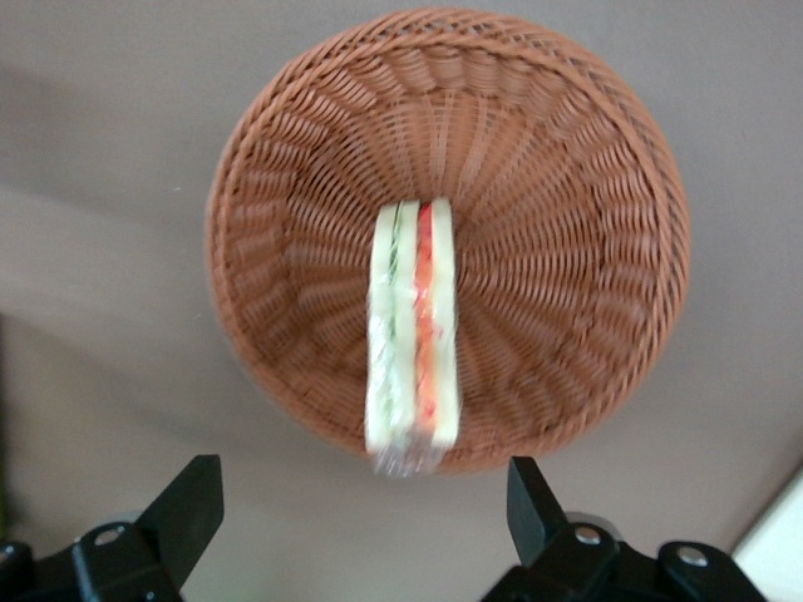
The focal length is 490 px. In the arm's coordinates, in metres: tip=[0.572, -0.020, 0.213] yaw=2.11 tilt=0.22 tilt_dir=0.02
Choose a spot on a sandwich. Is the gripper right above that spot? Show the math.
Sandwich: at (410, 336)
Spot straight below the gripper: (404, 329)
Offset right in the image ~ 0.004 m
Offset up in the image ~ -0.003 m
Image right, in the arm's axes = (cos(yaw), sin(yaw)) = (cos(2.11), sin(2.11)) = (-0.513, 0.858)
Image up, in the arm's axes = (-sin(yaw), cos(yaw)) = (-0.858, -0.513)
Move = offset right * image right + offset up * image up = 0.004 * (-0.513, 0.858) + (-0.003) * (-0.858, -0.513) = (0.001, 0.005) m
Target = tip + move = (0.572, -0.020) + (0.001, 0.005) = (0.573, -0.015) m
Distance to move = sqrt(0.001**2 + 0.005**2) = 0.005 m
Lined up (within 0.02 m)? 0.005 < 0.02, so yes
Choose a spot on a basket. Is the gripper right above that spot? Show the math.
Basket: at (565, 226)
Spot straight below the gripper: (404, 329)
Offset right in the image ~ 0.100 m
Offset up in the image ~ 0.043 m
Image right, in the arm's axes = (cos(yaw), sin(yaw)) = (cos(2.11), sin(2.11)) = (-0.513, 0.858)
Image up, in the arm's axes = (-sin(yaw), cos(yaw)) = (-0.858, -0.513)
Move = offset right * image right + offset up * image up = 0.100 * (-0.513, 0.858) + 0.043 * (-0.858, -0.513) = (-0.088, 0.064) m
Target = tip + move = (0.572, -0.020) + (-0.088, 0.064) = (0.484, 0.044) m
Distance to move = sqrt((-0.088)**2 + 0.064**2) = 0.109 m
Lined up (within 0.02 m)? 0.109 >= 0.02, so no
